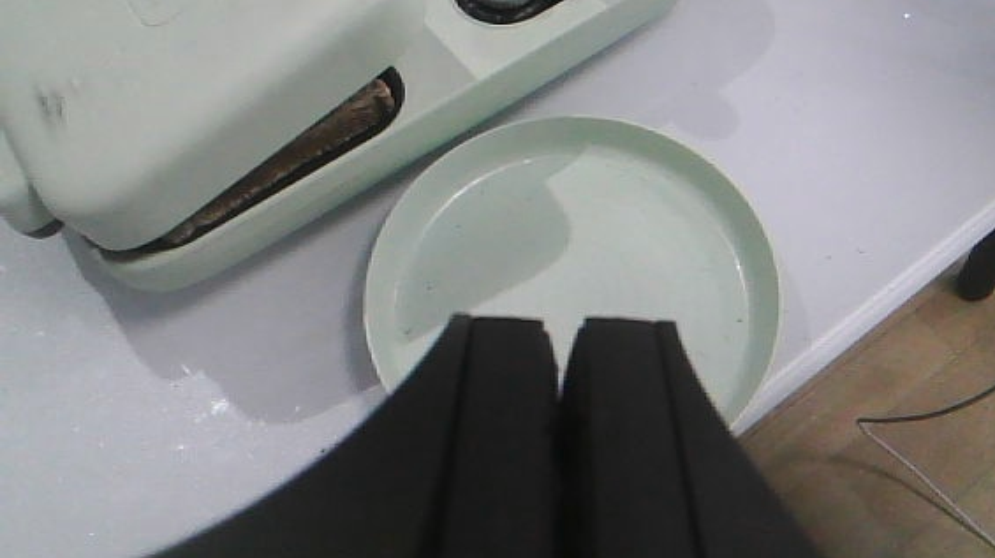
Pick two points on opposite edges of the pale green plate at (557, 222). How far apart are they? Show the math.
Actual size ≈ 18.3 cm
Opposite edges: (377, 241), (778, 282)
Apparent size = √((778 − 377)² + (282 − 241)²) = 403 px
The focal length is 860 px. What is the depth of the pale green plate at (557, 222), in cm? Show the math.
Distance from the camera = focal length × actual size ÷ apparent size = 860 × 18.3 ÷ 403 = 39.1 cm
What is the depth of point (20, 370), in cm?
38.7
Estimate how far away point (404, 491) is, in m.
0.08
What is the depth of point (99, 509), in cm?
35.5
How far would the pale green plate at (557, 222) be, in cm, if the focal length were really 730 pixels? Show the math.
Distance from the camera = focal length × actual size ÷ apparent size = 730 × 18.3 ÷ 403 = 33.1 cm
